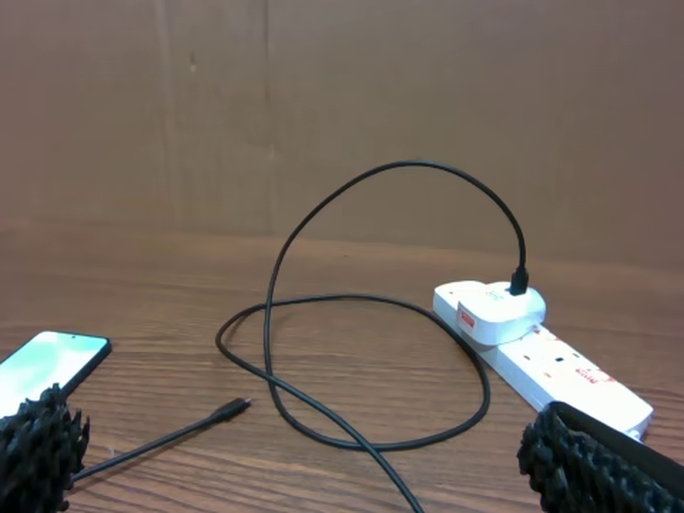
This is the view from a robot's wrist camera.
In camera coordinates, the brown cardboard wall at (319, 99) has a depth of 0.566 meters.
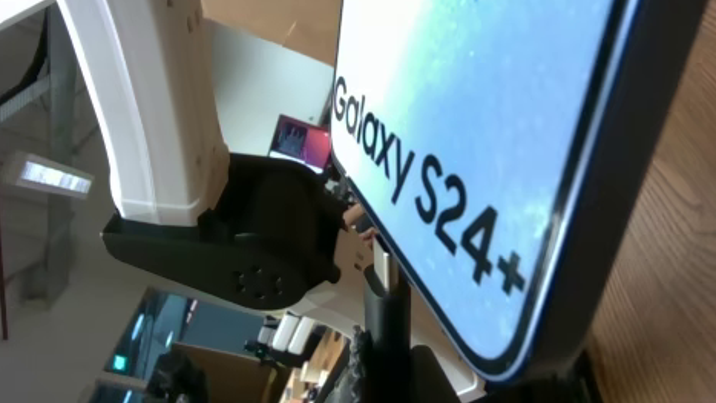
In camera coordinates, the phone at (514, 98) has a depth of 0.046 meters.
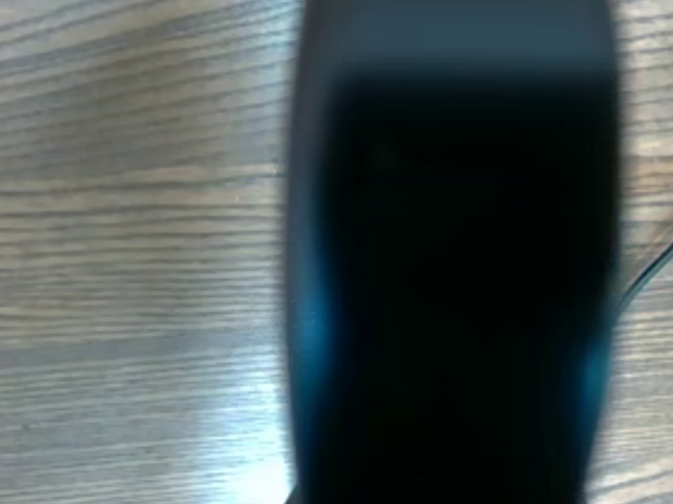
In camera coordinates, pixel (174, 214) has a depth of 0.336 meters.
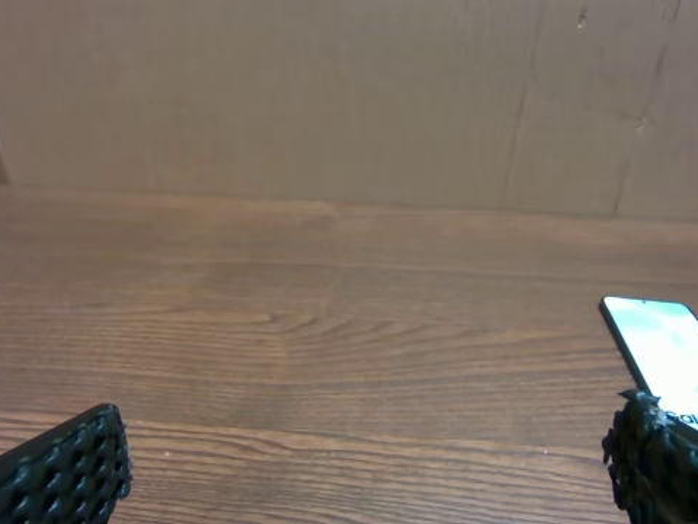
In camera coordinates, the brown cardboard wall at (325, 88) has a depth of 0.558 meters.
